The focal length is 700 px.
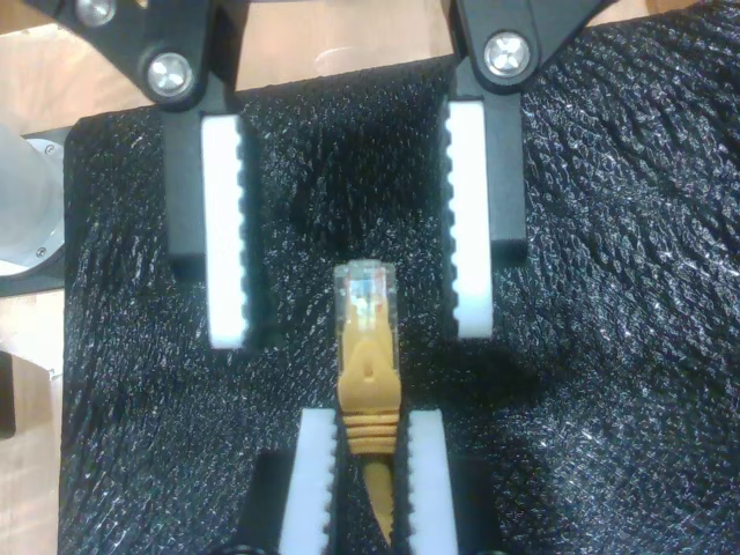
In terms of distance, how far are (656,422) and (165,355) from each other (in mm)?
301

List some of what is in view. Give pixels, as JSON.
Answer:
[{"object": "yellow cable", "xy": [368, 372]}]

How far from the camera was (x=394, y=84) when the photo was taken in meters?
0.480

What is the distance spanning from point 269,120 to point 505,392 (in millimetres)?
243

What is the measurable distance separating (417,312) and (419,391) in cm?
4.8

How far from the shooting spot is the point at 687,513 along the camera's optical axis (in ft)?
1.249

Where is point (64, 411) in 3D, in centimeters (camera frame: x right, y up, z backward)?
(-20.4, -8.9, -46.1)

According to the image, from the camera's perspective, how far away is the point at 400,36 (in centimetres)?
61.8

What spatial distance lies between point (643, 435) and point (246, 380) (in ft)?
0.775

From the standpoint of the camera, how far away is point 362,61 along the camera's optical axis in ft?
2.022

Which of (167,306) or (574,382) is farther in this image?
(167,306)

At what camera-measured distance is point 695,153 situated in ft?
1.416

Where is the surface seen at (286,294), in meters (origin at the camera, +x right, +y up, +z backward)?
(-0.059, -0.013, -0.453)

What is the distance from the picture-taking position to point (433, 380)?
1.390 feet

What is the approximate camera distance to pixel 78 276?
486 millimetres

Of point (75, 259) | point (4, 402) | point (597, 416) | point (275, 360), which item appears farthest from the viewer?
point (4, 402)

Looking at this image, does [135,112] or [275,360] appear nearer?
[275,360]

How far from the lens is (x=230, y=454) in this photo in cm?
43.2
